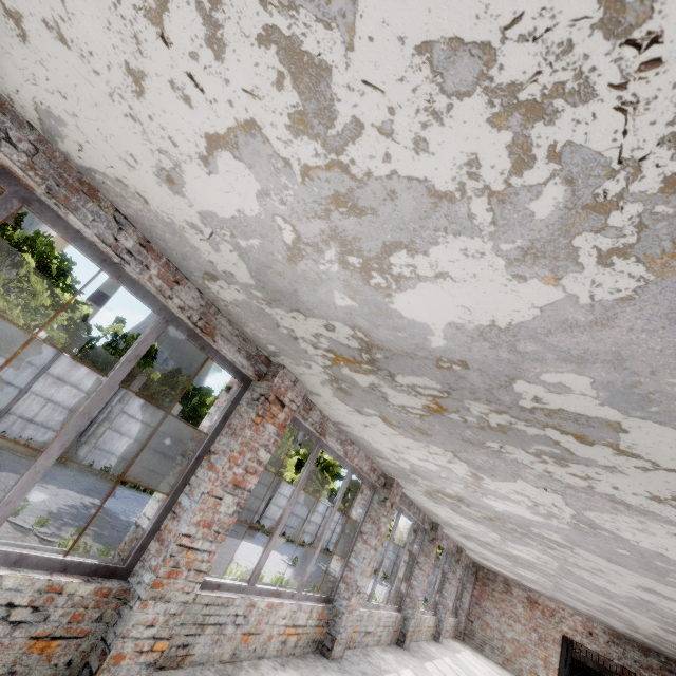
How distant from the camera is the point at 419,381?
2.78 metres

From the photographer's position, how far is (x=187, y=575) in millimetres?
3326

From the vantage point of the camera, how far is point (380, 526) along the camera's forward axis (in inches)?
269

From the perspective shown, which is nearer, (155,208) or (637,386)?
(637,386)

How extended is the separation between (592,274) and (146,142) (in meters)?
2.25

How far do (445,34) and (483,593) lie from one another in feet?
69.5

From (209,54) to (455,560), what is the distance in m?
16.3

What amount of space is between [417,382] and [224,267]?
1.82 meters

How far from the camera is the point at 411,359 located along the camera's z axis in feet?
8.29

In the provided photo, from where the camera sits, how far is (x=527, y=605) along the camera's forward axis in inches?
603

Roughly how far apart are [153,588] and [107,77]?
383cm

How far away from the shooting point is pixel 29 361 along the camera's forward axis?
13.6 meters

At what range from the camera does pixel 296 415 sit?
4688 millimetres

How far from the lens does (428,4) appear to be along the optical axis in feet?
2.92

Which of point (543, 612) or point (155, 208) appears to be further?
point (543, 612)

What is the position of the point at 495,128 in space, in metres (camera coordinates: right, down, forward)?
(0.49, -0.65, 1.05)

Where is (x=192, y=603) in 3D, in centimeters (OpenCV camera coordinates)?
(-157, 288, 366)

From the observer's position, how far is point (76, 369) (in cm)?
1489

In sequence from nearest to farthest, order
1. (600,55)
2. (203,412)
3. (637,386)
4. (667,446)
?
(600,55) → (637,386) → (667,446) → (203,412)

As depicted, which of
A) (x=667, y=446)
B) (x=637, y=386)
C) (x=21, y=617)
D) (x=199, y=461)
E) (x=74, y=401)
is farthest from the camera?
(x=74, y=401)

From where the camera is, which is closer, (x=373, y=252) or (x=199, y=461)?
(x=373, y=252)

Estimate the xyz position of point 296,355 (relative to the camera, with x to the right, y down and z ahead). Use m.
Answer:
(-0.44, 0.18, 3.58)

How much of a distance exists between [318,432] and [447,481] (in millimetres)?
2135
